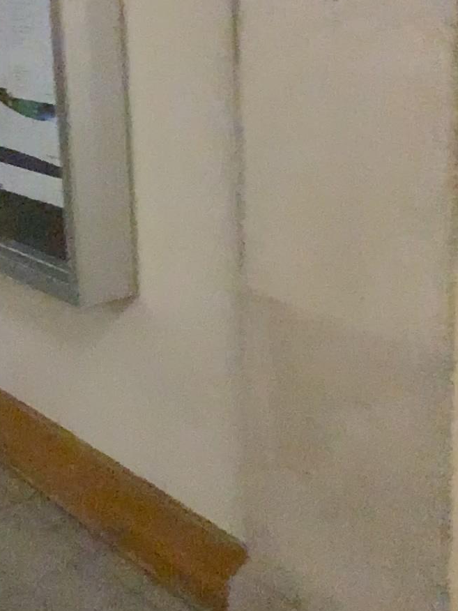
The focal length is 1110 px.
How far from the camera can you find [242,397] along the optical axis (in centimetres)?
229

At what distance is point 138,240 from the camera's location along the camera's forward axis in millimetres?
2681

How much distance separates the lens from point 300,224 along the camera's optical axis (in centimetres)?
199

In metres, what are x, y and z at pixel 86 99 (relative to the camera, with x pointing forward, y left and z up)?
(2.48, 0.32, 0.47)

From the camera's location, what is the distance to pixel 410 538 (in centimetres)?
197

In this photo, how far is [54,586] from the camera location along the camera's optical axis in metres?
2.80

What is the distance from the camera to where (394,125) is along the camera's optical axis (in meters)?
1.76

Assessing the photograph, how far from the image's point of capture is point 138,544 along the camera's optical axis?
2.89 metres

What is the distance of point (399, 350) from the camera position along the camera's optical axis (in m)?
1.87

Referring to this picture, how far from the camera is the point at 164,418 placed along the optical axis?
2745 millimetres

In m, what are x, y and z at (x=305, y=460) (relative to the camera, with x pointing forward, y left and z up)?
(2.13, -0.14, -0.29)
